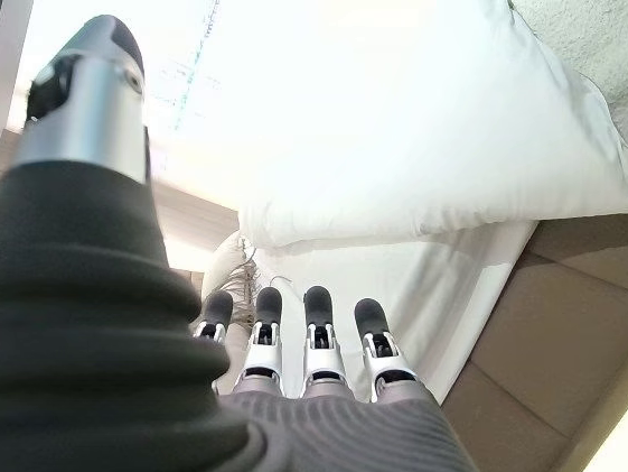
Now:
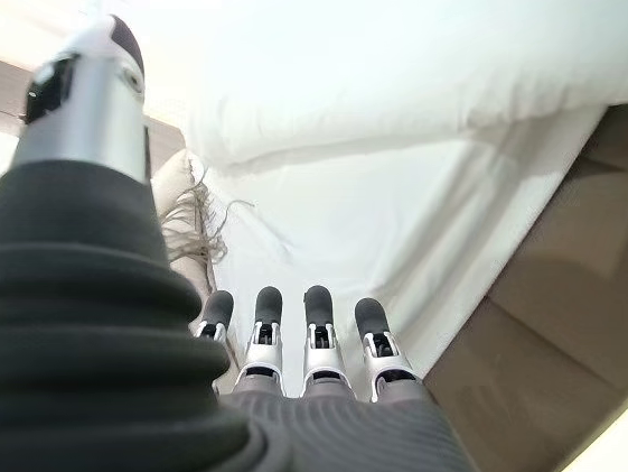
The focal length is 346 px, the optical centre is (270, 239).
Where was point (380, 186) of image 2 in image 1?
[376, 270]
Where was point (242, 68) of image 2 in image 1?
[279, 180]
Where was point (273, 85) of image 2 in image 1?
[300, 195]
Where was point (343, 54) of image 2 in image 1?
[343, 179]
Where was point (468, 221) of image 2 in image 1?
[442, 298]
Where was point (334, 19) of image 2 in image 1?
[338, 154]
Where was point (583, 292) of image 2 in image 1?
[537, 356]
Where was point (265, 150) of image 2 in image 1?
[297, 238]
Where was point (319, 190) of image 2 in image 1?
[337, 270]
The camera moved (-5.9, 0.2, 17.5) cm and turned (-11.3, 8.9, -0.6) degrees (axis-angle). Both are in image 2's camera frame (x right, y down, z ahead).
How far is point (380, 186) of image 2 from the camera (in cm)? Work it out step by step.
Same point in image 1: (376, 270)
Lens distortion: small
Without the rotation = (376, 270) rotated by (11.3, -8.9, 0.6) degrees = (319, 202)
Shift in x = 319 - 380 = -61 px
Pixels from centre = 319 - 270 = 49 px
Depth = (focal length * move right - pixels from centre * move ahead) / shift = (346 * (-5.9) - 49 * 17.5) / (-61) = (-2041.4 - 857.5) / (-61) = -2898.9 / (-61) = 47.5 cm
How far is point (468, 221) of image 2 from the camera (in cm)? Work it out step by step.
Same point in image 1: (442, 298)
Lens distortion: small
Without the rotation = (442, 298) rotated by (11.3, -8.9, 0.6) degrees = (377, 229)
Shift in x = 377 - 468 = -91 px
Pixels from centre = 377 - 270 = 107 px
Depth = (focal length * move right - pixels from centre * move ahead) / shift = (346 * (-5.9) - 107 * 17.5) / (-91) = (-2041.4 - 1872.5) / (-91) = -3913.9 / (-91) = 43.0 cm
